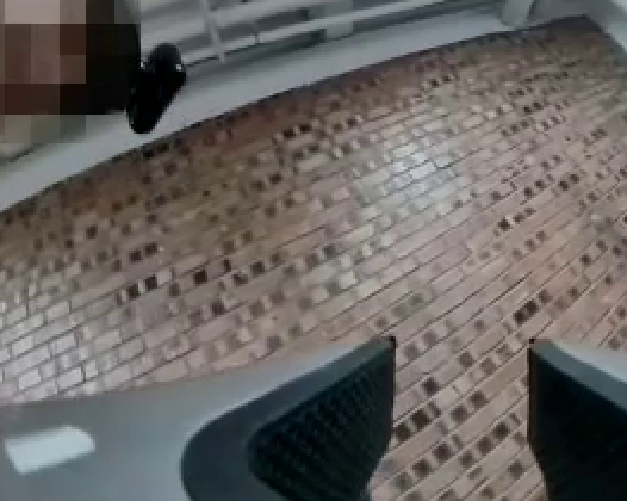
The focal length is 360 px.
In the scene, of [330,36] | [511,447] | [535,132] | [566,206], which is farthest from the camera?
[330,36]

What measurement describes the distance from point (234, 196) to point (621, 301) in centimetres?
155.8

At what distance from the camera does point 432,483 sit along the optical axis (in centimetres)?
99.5

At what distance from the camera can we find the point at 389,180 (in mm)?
1407

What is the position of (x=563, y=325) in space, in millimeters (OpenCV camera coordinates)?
(846, 312, 1081)

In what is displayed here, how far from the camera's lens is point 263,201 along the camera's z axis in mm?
1434

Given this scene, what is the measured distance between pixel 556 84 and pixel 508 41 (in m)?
0.434

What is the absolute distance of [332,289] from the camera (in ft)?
4.157

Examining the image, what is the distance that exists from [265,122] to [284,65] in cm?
38.6

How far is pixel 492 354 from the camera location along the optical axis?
110.0 cm

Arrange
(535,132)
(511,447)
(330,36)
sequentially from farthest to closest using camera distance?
(330,36) > (535,132) > (511,447)

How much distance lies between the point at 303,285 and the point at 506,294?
704mm

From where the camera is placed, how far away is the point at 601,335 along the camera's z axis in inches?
40.86

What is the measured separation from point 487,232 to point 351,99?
880mm

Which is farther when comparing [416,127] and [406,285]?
[416,127]

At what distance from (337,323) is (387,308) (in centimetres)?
16.9

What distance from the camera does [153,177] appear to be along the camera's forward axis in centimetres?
154.0

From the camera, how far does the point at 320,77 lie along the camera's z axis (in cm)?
167.2

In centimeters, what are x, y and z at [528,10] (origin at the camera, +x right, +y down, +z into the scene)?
(122.5, -148.1, 162.1)

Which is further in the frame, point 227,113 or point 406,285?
point 227,113

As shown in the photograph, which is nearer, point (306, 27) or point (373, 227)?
point (373, 227)

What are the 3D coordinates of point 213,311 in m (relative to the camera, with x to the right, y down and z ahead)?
(-0.333, 0.202, 1.293)

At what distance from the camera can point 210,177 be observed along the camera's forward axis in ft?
4.948
